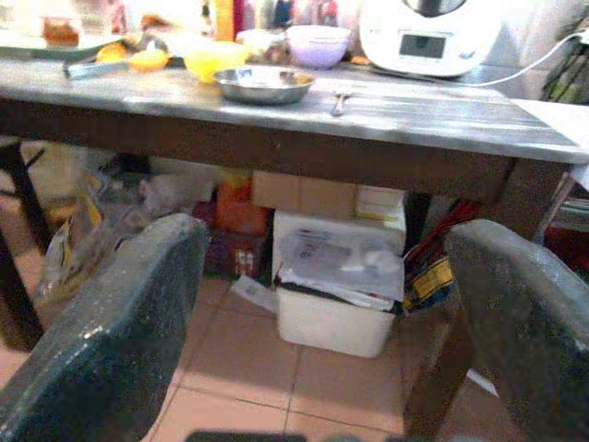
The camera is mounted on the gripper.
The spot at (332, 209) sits 108.3cm from the camera.
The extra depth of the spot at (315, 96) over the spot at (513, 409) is 53.2cm.
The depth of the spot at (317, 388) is 94.1cm.
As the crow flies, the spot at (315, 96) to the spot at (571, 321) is 58.3cm.
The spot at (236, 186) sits 115.4cm from the camera.
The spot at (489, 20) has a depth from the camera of 79.1cm.
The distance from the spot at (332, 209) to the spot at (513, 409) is 101.3cm.
